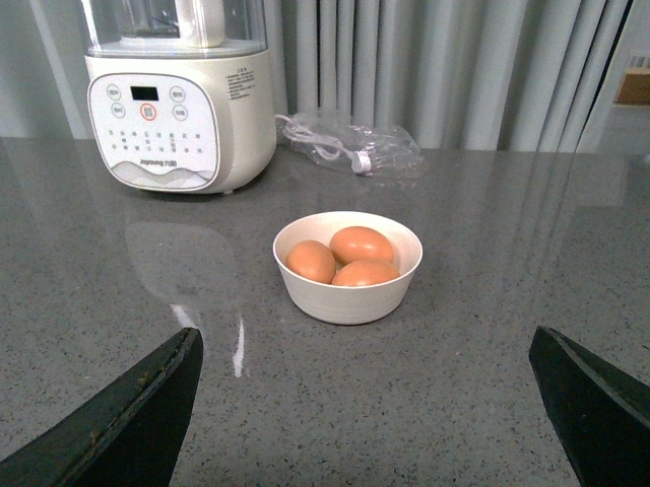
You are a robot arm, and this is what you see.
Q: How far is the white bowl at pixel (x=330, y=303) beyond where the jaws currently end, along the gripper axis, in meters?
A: 0.156 meters
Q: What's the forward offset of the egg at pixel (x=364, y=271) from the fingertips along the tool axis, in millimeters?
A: 174 millimeters
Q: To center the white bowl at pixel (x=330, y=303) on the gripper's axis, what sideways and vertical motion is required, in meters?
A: 0.005 meters left, then 0.110 meters down
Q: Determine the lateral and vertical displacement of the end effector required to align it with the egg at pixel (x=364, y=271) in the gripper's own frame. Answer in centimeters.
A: 1.9 centimeters right, then 9.4 centimeters down
